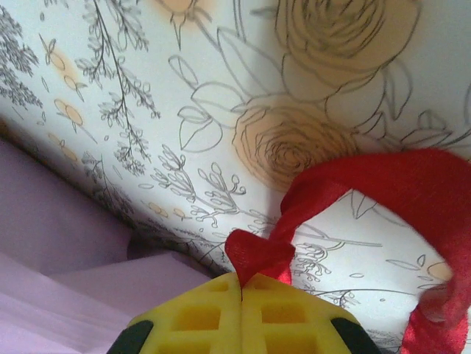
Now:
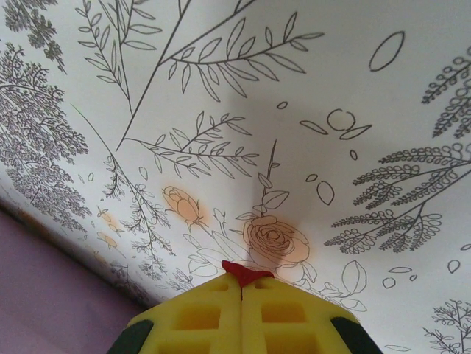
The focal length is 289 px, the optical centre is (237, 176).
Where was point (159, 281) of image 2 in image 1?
[142, 176]
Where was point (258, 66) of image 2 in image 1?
out of view
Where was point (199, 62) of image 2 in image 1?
out of view
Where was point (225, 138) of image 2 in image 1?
out of view
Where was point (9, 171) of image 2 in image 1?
out of view
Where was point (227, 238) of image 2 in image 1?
[245, 43]
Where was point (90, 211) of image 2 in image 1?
[36, 56]
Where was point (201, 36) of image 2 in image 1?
out of view
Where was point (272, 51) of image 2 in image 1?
out of view
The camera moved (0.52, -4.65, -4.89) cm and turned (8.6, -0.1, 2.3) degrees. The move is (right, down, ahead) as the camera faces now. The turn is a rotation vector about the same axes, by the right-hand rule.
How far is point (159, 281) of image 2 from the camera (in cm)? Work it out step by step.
Match in image 1: (142, 176)
Lens distortion: small
Corrected for the turn = (142, 176) rotated by (-8.6, 0.1, -2.3) degrees = (142, 224)
Shift in y = 224 - 281 = -57 px
Pixels from centre = 224 - 176 = 48 px
Depth = (focal length · move down - pixels from centre · move ahead) / shift = (289 · (-4.65) - 48 · (-4.89)) / (-57) = (-1343.85 - (-234.72)) / (-57) = -1109.13 / (-57) = 19.5 cm
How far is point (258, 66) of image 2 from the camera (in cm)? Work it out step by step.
Match in image 1: out of view, so can't triangulate
Estimated depth ≈ 6.5 cm
